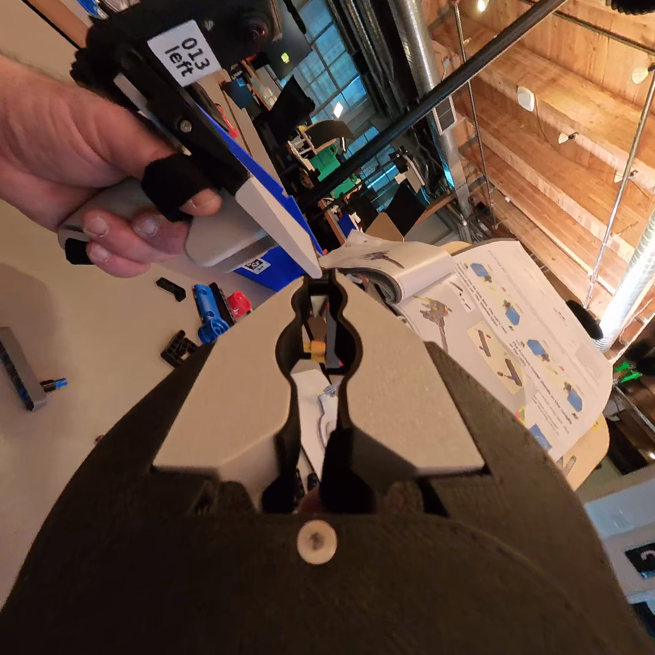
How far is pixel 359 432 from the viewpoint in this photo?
0.072m

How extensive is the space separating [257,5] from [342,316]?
0.650 feet

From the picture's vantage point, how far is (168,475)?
63 mm

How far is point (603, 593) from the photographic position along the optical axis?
5.1 cm

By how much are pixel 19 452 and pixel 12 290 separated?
110 mm

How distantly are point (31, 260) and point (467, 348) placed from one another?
0.444m

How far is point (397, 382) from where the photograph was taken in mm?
83

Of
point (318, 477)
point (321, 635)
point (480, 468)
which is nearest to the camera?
point (321, 635)

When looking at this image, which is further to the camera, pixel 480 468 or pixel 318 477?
pixel 318 477

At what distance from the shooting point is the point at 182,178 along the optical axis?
6.42 inches

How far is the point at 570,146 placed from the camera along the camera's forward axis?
13.794 feet

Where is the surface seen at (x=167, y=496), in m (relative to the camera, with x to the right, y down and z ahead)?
(-0.028, 0.029, 0.060)

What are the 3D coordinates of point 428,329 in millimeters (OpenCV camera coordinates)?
(123, 1, 411)

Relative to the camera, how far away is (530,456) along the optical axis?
6.8cm

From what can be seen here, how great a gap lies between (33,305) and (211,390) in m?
0.234

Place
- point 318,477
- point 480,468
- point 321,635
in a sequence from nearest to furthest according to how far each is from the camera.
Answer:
point 321,635 < point 480,468 < point 318,477

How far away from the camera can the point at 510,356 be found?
44.7 cm

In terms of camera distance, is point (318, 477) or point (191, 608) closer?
point (191, 608)

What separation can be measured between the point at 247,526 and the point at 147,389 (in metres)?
0.259

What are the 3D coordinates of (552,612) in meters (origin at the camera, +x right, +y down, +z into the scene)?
(0.029, 0.036, 0.046)

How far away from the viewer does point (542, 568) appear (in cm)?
5.3

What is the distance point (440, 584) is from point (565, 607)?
1.6 cm
